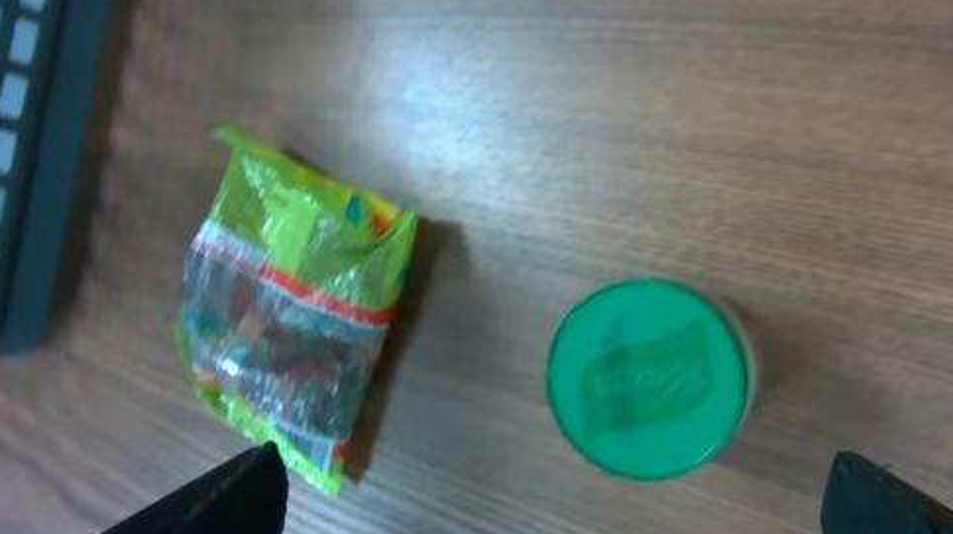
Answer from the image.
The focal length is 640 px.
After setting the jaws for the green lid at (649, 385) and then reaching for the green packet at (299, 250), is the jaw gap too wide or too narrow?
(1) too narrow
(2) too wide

1

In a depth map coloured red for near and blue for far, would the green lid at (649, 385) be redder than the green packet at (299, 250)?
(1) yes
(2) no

1

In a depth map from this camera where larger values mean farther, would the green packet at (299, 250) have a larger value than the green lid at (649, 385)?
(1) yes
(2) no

1

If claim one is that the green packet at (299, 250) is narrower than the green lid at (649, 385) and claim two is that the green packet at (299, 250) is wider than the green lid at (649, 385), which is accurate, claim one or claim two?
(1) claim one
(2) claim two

2

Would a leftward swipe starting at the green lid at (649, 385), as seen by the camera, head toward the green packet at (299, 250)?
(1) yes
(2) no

1

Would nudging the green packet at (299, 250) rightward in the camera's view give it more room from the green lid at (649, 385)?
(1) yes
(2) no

2

